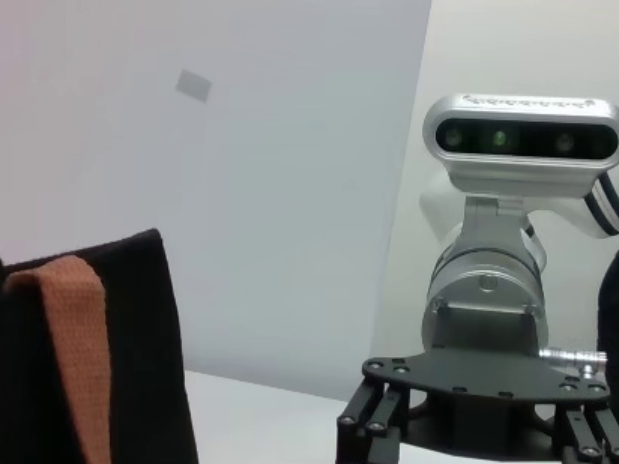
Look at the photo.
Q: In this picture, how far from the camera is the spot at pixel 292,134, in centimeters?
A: Its depth is about 85.1 cm.
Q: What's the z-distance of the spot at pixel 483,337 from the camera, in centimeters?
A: It's about 40.6 cm away.
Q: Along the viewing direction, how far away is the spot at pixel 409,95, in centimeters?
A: Its depth is about 83.9 cm.
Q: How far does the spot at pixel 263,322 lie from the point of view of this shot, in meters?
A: Looks like 0.880 m.
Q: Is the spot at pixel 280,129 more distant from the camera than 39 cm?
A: Yes
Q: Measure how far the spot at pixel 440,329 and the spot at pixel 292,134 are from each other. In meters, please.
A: Roughly 0.466 m.
